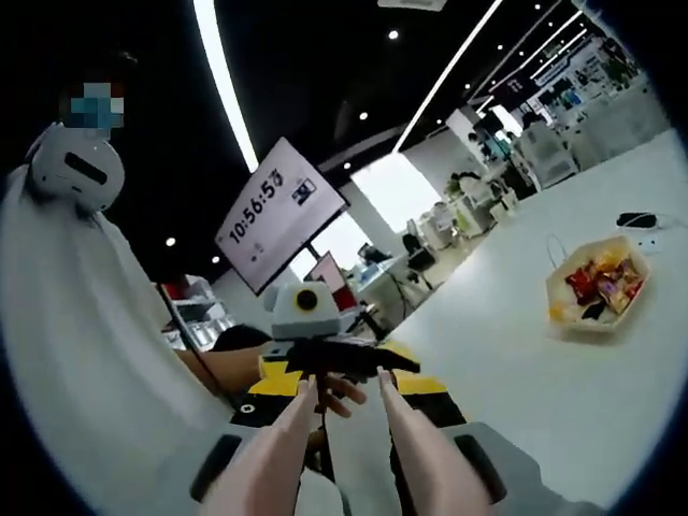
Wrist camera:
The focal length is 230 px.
The camera is separated from the surface at (227, 270) by 4.45 metres.
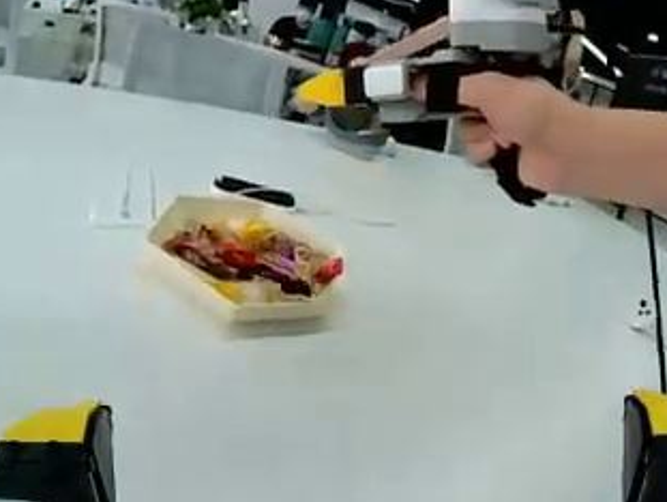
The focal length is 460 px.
The camera is separated from the surface at (140, 370) by 0.30 metres.
